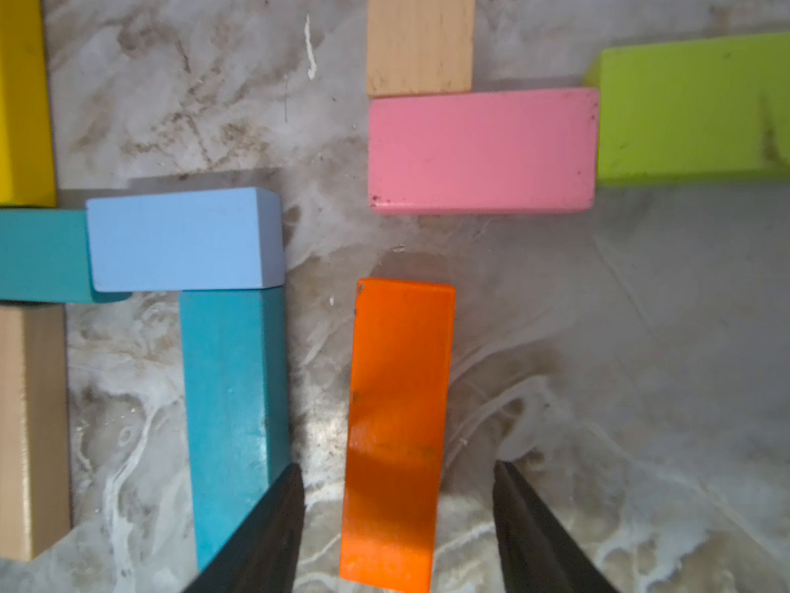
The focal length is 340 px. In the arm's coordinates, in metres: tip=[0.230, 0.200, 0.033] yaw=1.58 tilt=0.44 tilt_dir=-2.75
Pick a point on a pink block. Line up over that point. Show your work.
Pink block: pixel (481, 152)
Going straight down, the gripper lands at: (406, 468)
Error right in the image ≈ 0.021 m
Error up in the image ≈ 0.085 m
Image right, in the arm's axes = (cos(yaw), sin(yaw)) = (cos(1.58), sin(1.58)) = (-0.009, 1.000)
Image up, in the arm's axes = (-sin(yaw), cos(yaw)) = (-1.000, -0.009)
Move = error right * image right + error up * image up = 0.021 * (-0.009, 1.000) + 0.085 * (-1.000, -0.009) = (-0.085, 0.020) m
Goal = tip + move = (0.230, 0.200) + (-0.085, 0.020) = (0.145, 0.220) m
Distance to move = sqrt((-0.085)^2 + 0.020^2) = 0.087 m
Lined up before the move (within 0.02 m)? 0.087 >= 0.02, so no
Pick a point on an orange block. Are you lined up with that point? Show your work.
Orange block: pixel (398, 406)
Going straight down, the gripper lands at: (406, 468)
Error right in the image ≈ -0.003 m
Error up in the image ≈ 0.017 m
Image right, in the arm's axes = (cos(yaw), sin(yaw)) = (cos(1.58), sin(1.58)) = (-0.009, 1.000)
Image up, in the arm's axes = (-sin(yaw), cos(yaw)) = (-1.000, -0.009)
Move = error right * image right + error up * image up = -0.003 * (-0.009, 1.000) + 0.017 * (-1.000, -0.009) = (-0.017, -0.003) m
Goal = tip + move = (0.230, 0.200) + (-0.017, -0.003) = (0.213, 0.197) m
Distance to move = sqrt((-0.017)^2 + (-0.003)^2) = 0.017 m
Lined up (within 0.02 m)? 0.017 < 0.02, so yes
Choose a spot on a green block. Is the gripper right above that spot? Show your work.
Green block: pixel (736, 104)
Going straight down, the gripper lands at: (406, 468)
Error right in the image ≈ 0.082 m
Error up in the image ≈ 0.093 m
Image right, in the arm's axes = (cos(yaw), sin(yaw)) = (cos(1.58), sin(1.58)) = (-0.009, 1.000)
Image up, in the arm's axes = (-sin(yaw), cos(yaw)) = (-1.000, -0.009)
Move = error right * image right + error up * image up = 0.082 * (-0.009, 1.000) + 0.093 * (-1.000, -0.009) = (-0.094, 0.081) m
Goal = tip + move = (0.230, 0.200) + (-0.094, 0.081) = (0.136, 0.281) m
Distance to move = sqrt((-0.094)^2 + 0.081^2) = 0.124 m
Lined up (within 0.02 m)? 0.124 >= 0.02, so no
